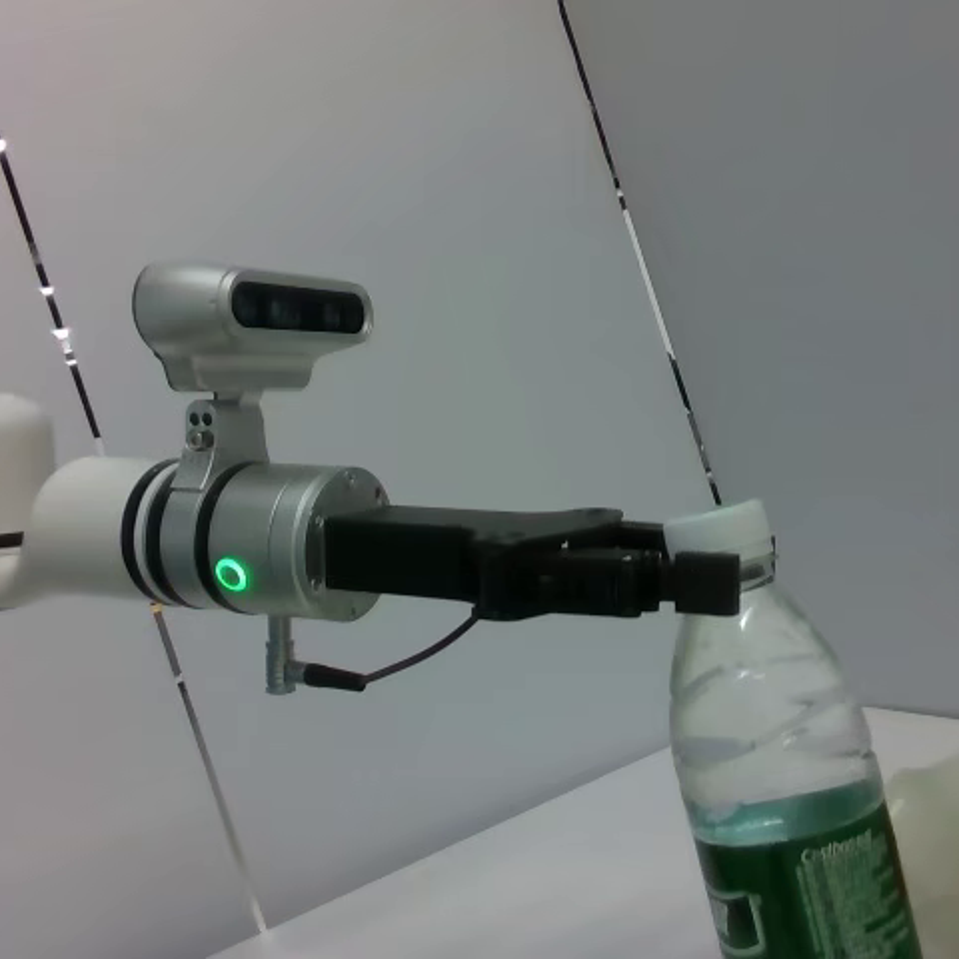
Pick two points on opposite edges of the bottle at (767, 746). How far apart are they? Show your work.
Actual size: about 5.8 cm
Endpoints: (678, 769), (864, 722)
Size in the image = sqrt((864 - 678)^2 + (769 - 722)^2) = 192 px
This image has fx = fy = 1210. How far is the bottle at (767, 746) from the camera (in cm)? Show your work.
Distance = focal length * actual size / size in the image = 1210 * 5.8 / 192 = 36.6 cm
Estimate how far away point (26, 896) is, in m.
0.762
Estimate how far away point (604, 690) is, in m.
0.886
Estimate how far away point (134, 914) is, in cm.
78.3
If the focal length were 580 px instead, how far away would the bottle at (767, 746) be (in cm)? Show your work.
Distance = focal length * actual size / size in the image = 580 * 5.8 / 192 = 17.5 cm
